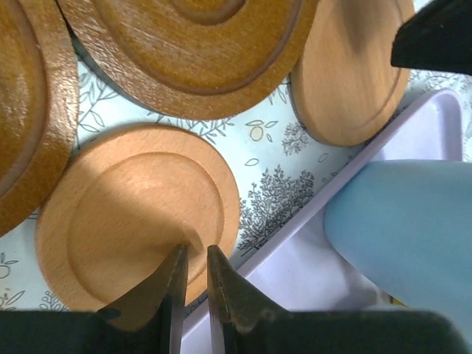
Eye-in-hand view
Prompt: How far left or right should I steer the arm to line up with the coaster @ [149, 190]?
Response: left by 1.8 centimeters

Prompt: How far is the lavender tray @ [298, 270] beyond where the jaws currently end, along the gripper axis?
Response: 1.9 centimeters

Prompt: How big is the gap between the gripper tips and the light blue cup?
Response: 9.6 centimeters

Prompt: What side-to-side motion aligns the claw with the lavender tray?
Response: right by 6.2 centimeters

